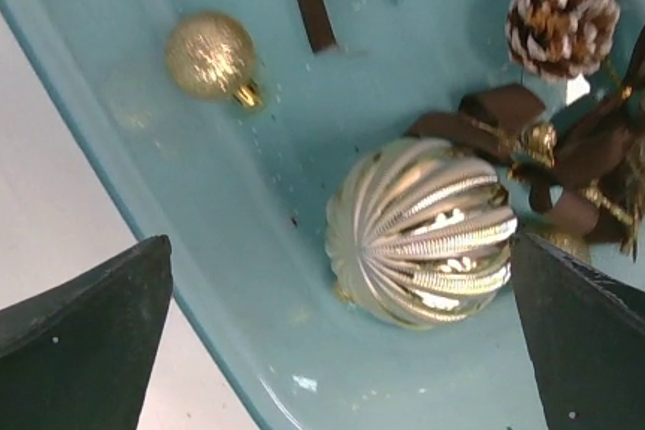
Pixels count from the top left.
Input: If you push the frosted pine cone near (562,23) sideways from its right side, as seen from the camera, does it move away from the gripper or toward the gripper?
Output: Toward the gripper
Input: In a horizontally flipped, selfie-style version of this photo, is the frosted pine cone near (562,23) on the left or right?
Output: Left
